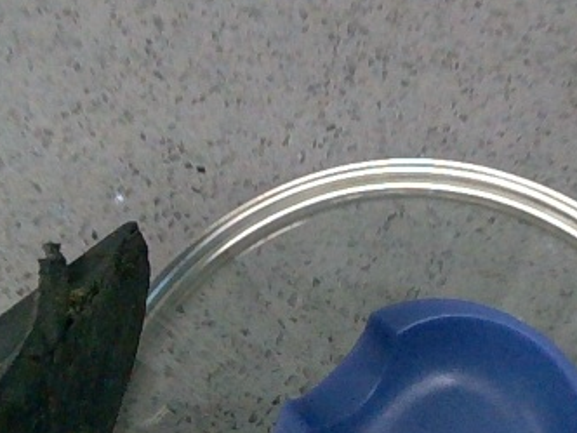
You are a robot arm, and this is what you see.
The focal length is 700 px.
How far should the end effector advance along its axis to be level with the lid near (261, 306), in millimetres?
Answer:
54
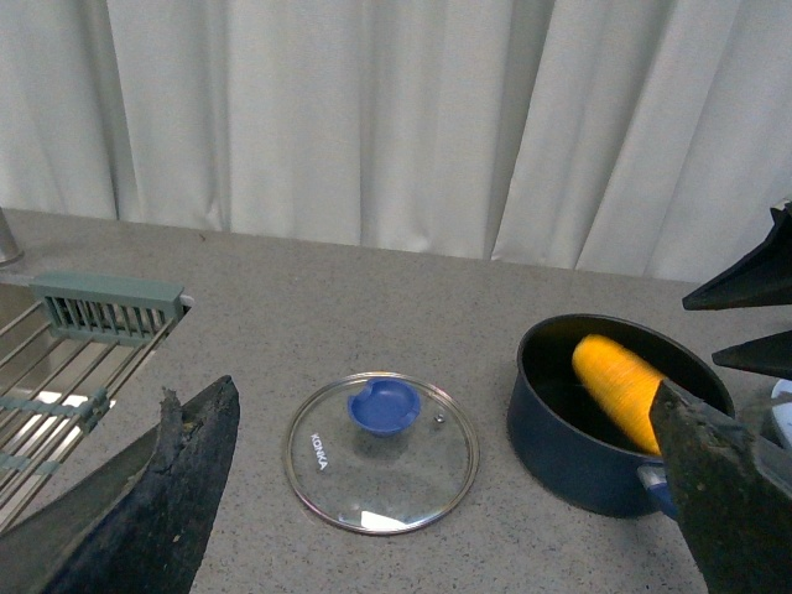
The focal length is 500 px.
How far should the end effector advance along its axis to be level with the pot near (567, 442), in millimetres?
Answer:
189
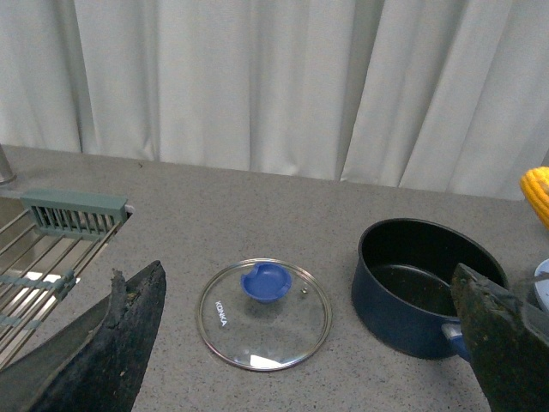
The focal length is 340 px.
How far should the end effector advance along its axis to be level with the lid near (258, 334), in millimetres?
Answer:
200
